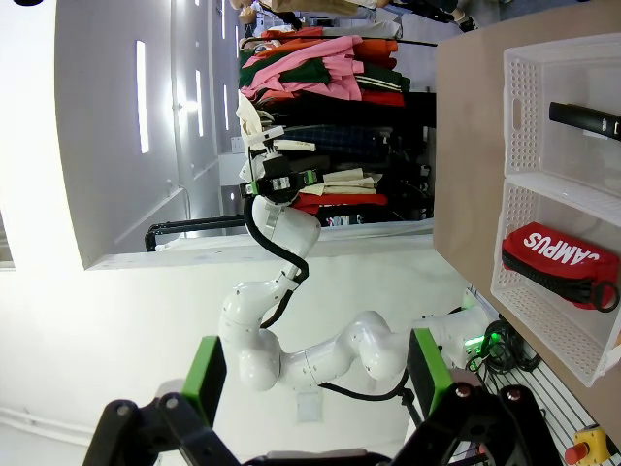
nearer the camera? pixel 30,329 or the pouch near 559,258 pouch near 559,258
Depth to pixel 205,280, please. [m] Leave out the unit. 1.75
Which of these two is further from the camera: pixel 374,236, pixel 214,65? pixel 214,65
